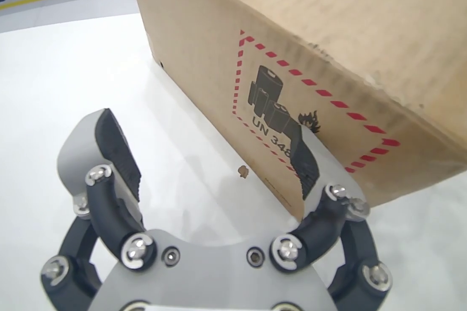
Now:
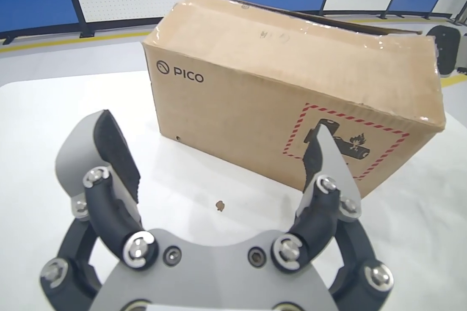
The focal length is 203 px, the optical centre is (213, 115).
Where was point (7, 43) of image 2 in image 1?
[3, 0]
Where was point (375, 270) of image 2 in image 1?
on the gripper
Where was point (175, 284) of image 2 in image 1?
on the gripper
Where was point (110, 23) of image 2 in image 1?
out of view
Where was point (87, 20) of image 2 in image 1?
out of view
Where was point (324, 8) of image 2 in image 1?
out of view
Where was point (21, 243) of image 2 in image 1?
[12, 219]
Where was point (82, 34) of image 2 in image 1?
out of view
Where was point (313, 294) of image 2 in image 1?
on the gripper
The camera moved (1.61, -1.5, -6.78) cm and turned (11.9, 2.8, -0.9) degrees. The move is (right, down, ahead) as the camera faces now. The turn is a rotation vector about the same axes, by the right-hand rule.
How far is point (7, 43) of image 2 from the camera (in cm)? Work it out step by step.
In image 1: (3, 0)
Lens distortion: too large to triangulate
Depth ~ 174.9 cm
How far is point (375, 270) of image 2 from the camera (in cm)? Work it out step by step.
In image 1: it moves with the camera, so can't triangulate
Depth ~ 6.2 cm
